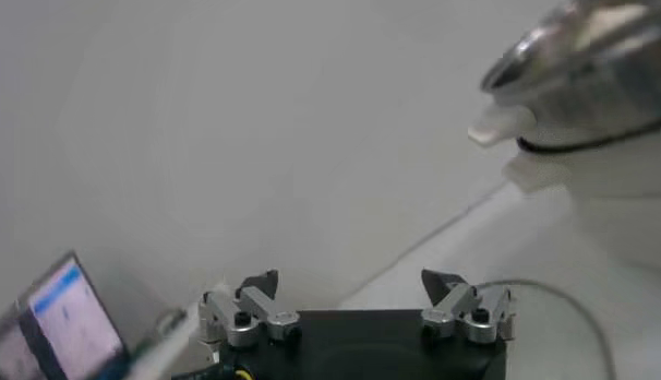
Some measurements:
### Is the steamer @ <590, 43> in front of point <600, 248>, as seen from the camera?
Yep.

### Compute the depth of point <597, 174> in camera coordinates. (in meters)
0.285 m.

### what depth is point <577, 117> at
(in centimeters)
26.3 cm.

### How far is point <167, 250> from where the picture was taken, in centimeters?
79.5 cm.

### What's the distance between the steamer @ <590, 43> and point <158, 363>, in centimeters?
56.6 cm.

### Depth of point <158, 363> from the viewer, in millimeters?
472 mm.

